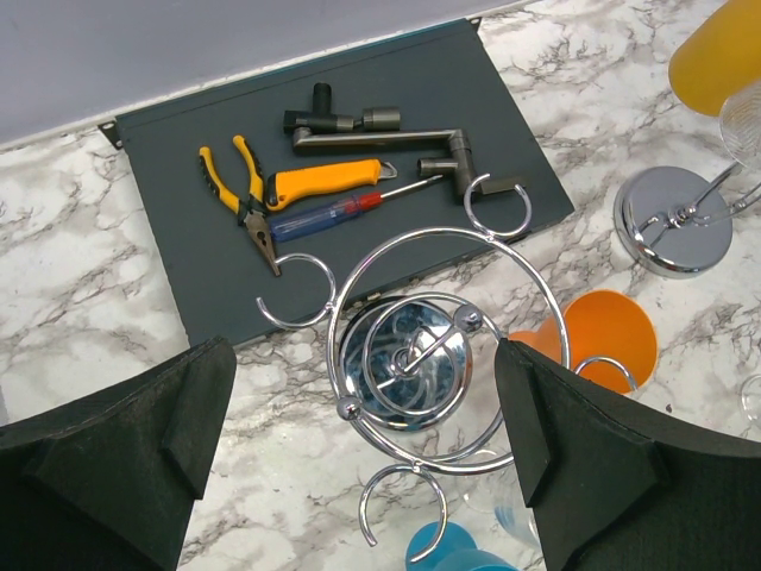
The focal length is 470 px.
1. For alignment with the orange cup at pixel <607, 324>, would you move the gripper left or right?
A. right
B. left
A.
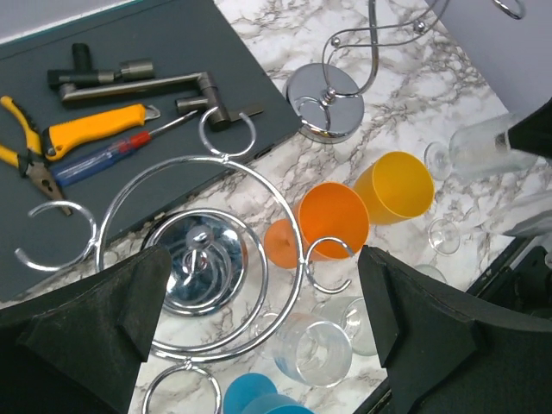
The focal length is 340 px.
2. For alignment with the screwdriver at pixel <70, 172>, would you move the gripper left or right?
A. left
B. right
A.
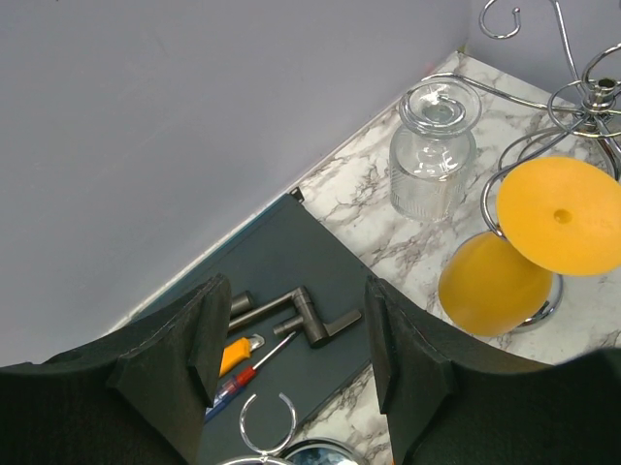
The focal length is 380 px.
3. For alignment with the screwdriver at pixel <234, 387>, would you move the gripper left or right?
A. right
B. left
B.
